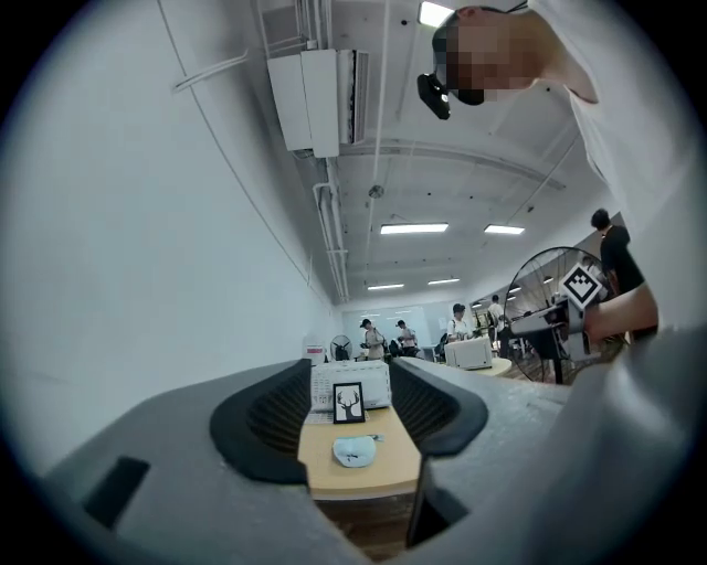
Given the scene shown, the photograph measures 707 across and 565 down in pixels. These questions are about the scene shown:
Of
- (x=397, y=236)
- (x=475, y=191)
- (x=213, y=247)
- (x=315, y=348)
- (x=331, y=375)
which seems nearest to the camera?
(x=213, y=247)

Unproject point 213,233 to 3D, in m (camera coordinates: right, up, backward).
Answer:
(-0.721, 0.232, -0.698)

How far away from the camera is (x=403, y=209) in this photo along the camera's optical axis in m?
3.35

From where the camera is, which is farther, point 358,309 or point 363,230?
point 358,309

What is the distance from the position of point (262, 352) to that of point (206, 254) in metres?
0.80

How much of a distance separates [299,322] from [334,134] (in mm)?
2139

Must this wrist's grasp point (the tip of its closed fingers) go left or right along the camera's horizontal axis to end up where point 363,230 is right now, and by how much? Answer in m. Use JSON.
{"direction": "right", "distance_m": 0.243}

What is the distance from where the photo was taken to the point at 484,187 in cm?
267.2

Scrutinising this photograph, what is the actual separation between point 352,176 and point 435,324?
200.76 inches

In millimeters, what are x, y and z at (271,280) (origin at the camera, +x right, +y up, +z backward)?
(-724, -23, -1379)

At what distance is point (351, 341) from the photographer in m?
5.24

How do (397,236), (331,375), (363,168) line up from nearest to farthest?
(331,375) < (363,168) < (397,236)

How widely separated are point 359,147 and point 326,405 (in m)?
2.53

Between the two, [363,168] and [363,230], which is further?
[363,230]

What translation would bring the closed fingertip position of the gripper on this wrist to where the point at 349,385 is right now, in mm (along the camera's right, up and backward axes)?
(-29, -522, -690)

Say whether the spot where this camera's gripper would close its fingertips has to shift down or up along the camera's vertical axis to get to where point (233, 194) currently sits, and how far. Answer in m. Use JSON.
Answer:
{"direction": "up", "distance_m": 0.577}

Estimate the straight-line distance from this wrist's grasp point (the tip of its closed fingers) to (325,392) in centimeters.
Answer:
93.7

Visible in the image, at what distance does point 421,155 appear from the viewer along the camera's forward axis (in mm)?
1968

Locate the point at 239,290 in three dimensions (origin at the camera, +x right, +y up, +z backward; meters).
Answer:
(-0.705, -0.078, -0.911)

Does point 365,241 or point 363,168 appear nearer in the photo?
point 363,168

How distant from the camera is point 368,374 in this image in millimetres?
853

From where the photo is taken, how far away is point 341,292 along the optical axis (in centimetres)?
499.1

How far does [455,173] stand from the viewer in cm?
247.0

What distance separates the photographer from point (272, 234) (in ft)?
4.76

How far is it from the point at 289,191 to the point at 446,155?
231.9 centimetres

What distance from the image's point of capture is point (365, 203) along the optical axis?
3082 millimetres

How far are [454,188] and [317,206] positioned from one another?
273.6cm
